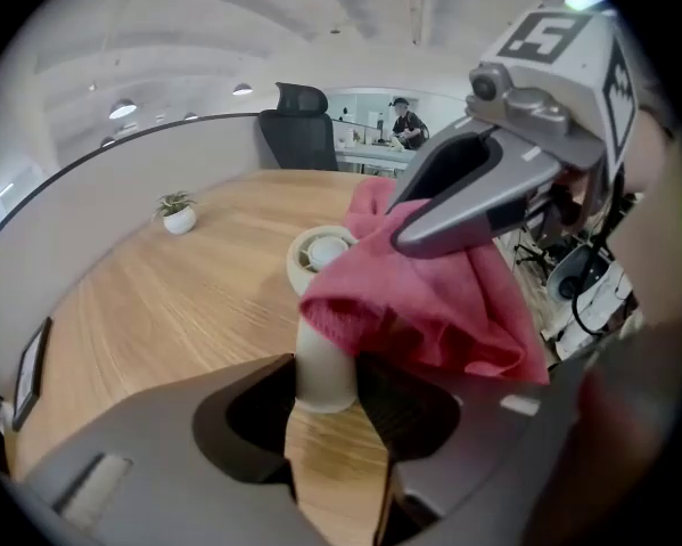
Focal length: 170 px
Along the viewing direction, how far away is pixel (192,173)? Reply in plain English. -> The depth is 40 cm.
Is pixel (210,287) further away from the camera than pixel (212,350)? Reply YES or NO. -> YES
Can you estimate how far pixel (192,173) is from pixel (212,350)? Reply in plain English. -> My estimate is 61 cm.
Who's farther from the camera here, pixel (264,179) or pixel (210,319)? Reply in plain English. -> Pixel (264,179), I'd say.
